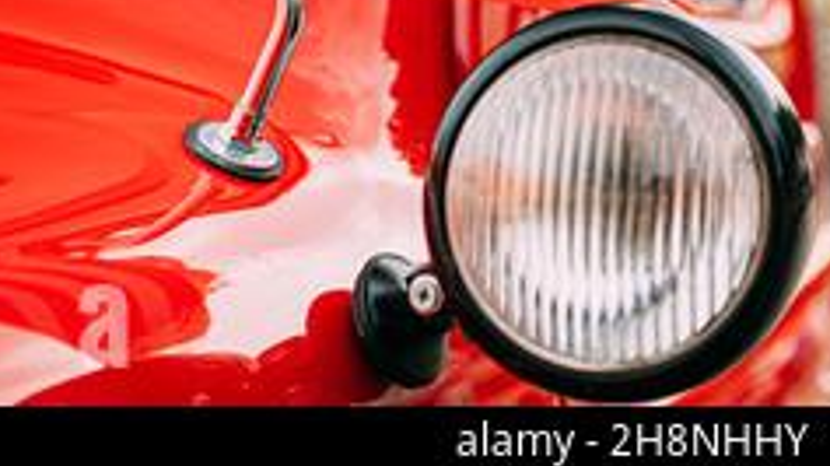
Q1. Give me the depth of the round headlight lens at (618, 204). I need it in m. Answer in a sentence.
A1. The camera is 1.37 metres from the round headlight lens at (618, 204).

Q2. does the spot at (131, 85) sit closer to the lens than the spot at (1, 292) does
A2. Nope

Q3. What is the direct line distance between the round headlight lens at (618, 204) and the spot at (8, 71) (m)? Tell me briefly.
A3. 0.36 metres

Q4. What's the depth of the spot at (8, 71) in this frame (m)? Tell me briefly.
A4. Maybe 1.52 metres.

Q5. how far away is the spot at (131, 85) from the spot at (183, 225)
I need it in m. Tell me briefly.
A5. ~0.14 metres

